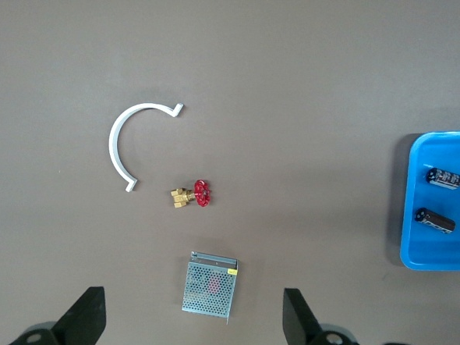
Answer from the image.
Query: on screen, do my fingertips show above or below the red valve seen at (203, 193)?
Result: below
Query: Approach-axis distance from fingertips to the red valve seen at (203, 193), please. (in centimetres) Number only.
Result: 40.6
